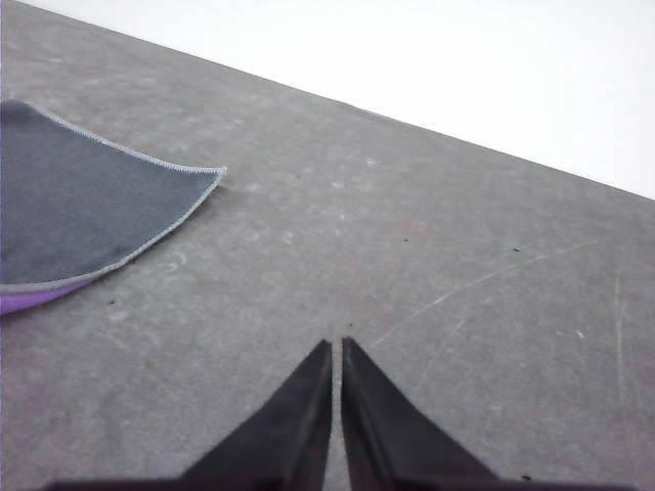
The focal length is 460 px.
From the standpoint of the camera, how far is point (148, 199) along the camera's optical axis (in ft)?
1.220

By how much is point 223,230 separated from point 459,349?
196mm

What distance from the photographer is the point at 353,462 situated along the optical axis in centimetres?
9.8

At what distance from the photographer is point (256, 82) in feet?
2.310

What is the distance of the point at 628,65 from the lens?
586mm

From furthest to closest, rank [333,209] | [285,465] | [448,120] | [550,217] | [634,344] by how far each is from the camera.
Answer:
[448,120] > [550,217] > [333,209] > [634,344] > [285,465]

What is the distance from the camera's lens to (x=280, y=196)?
16.85 inches

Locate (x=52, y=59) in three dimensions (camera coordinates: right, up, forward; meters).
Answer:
(-0.361, 0.235, 0.591)

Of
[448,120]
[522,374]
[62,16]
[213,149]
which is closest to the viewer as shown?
[522,374]

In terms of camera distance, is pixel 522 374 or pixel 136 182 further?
pixel 136 182

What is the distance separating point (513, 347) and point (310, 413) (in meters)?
0.274

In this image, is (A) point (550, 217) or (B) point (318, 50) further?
(B) point (318, 50)

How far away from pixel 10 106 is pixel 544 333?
49.8 centimetres

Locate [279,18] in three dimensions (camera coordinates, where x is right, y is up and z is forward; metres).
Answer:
(-0.082, 0.329, 0.678)

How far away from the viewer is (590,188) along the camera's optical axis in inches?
25.01

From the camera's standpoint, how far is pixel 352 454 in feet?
0.324

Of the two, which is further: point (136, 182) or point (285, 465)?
point (136, 182)

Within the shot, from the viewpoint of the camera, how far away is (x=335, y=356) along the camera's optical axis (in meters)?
0.114

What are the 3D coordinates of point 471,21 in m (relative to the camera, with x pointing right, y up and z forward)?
(0.177, 0.293, 0.613)

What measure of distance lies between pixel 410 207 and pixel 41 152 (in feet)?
1.111

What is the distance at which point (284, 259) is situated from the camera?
13.75 inches

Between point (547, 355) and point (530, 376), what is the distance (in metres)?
0.031

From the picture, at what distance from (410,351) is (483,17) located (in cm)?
49.8
